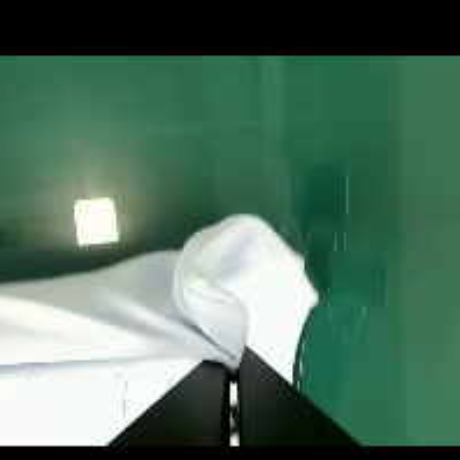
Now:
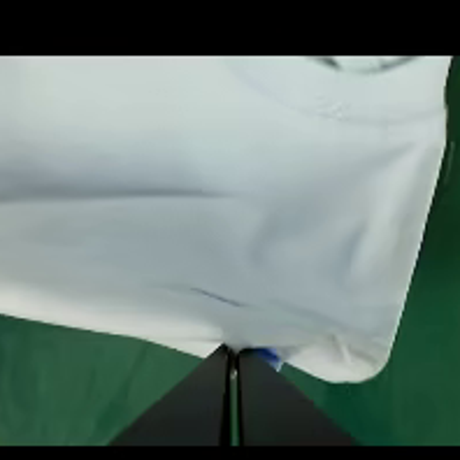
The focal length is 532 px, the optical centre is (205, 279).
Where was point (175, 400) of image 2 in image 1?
on the gripper
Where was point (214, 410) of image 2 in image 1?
on the gripper
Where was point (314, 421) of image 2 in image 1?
on the gripper
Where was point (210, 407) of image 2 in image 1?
on the gripper
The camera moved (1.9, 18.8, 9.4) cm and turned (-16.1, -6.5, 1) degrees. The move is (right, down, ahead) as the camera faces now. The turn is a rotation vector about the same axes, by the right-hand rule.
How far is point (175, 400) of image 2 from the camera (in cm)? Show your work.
Match in image 1: it moves with the camera, so can't triangulate
Depth by eye ≈ 12.3 cm
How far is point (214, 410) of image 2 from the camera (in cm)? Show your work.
Match in image 1: it moves with the camera, so can't triangulate
Depth by eye ≈ 12.4 cm
